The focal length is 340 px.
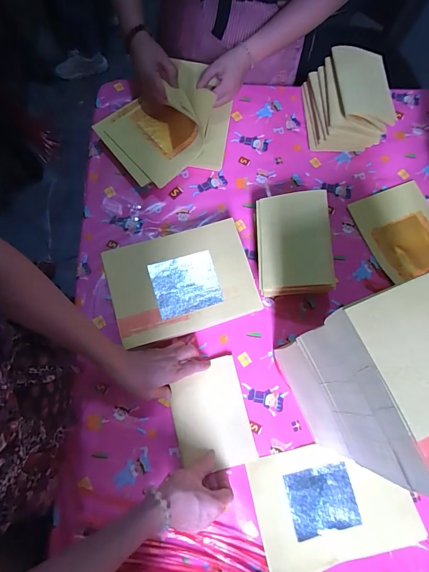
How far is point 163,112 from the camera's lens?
646 millimetres

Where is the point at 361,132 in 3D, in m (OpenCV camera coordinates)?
(0.279, -0.294, 0.653)

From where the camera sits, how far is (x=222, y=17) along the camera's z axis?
0.630 metres

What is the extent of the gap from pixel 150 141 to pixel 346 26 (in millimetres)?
1048

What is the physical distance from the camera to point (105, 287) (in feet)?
2.012

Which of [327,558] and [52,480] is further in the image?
[327,558]

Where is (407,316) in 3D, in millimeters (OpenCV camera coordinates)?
(168, 26, 309)

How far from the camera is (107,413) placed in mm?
559

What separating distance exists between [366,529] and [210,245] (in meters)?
0.496

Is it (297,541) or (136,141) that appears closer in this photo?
(297,541)

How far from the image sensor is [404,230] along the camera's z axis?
0.668 meters

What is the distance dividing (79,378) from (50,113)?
151.9 centimetres

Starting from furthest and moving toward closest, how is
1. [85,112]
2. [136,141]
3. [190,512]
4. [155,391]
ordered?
[85,112] > [136,141] > [155,391] > [190,512]

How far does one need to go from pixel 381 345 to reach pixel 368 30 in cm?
137.3

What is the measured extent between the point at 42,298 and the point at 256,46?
57.8 cm

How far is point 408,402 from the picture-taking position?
285 millimetres

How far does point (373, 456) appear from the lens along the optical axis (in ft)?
1.214

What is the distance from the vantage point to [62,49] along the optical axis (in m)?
1.482

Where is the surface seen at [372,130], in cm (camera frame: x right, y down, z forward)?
(29.7, -29.6, 64.8)

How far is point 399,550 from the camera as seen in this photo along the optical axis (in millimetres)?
547

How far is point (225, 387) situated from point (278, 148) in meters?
0.478

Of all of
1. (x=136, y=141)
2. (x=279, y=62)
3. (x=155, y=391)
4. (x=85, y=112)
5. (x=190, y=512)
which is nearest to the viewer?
(x=190, y=512)

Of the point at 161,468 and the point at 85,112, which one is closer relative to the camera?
the point at 161,468
